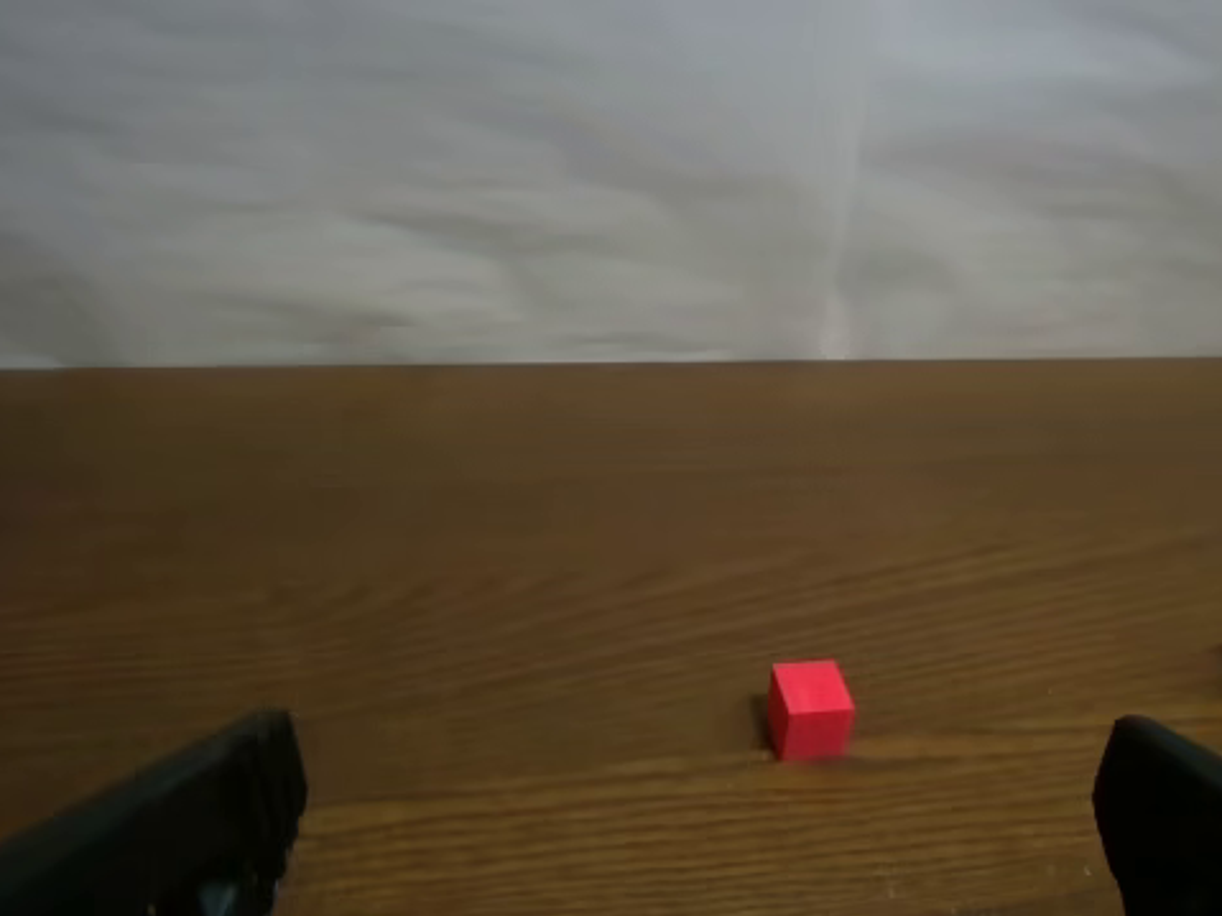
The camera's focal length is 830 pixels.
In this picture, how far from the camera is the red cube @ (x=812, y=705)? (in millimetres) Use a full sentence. The red cube @ (x=812, y=705) lies at roughly 314 mm from the camera.
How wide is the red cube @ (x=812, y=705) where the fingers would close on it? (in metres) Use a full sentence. The red cube @ (x=812, y=705) is roughly 0.032 m across.
